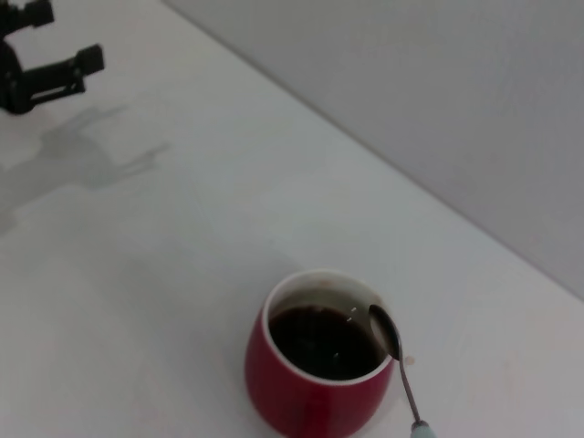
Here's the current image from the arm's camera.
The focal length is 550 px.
Question: Of the two, point [496, 206] and the blue spoon at [393, 351], which one is farther back?
Answer: point [496, 206]

Question: How far is point [427, 345] from me, looking through this camera? A rough figure will do.
Answer: 416 mm

Question: The red cup at [315, 382] to the blue spoon at [393, 351], how far? A rough figure will do.
Answer: 50 mm

